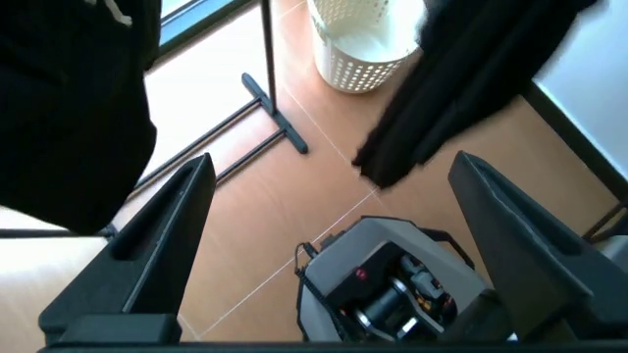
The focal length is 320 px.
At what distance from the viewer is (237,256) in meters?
1.172

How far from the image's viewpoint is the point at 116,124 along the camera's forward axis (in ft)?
1.532

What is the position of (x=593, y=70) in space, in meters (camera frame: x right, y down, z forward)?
(1.020, -0.384, 1.143)

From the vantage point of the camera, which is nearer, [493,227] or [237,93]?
[493,227]

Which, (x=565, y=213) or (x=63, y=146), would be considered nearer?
(x=63, y=146)

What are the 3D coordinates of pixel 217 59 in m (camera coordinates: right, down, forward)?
(-0.380, -0.476, 1.296)

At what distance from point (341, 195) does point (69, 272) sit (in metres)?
1.002

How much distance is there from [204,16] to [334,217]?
3.108 ft

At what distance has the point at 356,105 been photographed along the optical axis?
4.429 feet

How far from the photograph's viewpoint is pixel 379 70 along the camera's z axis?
43.00 inches

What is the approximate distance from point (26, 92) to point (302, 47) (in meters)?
1.174

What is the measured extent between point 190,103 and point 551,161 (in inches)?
61.05

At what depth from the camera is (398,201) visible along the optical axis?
1.284 metres

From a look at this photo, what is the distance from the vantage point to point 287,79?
132.1 cm

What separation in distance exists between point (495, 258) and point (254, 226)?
1095 millimetres

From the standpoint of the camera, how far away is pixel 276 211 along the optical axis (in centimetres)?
121.9

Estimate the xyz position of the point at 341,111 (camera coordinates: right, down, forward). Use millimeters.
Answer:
(129, -271, 1334)

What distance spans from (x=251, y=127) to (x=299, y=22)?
525mm

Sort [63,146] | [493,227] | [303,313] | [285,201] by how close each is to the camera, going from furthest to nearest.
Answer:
[285,201] → [303,313] → [63,146] → [493,227]

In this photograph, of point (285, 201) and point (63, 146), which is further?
point (285, 201)

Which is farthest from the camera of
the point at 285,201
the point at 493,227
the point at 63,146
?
the point at 285,201

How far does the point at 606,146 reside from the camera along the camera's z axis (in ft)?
4.177

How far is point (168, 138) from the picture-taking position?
3.981 feet
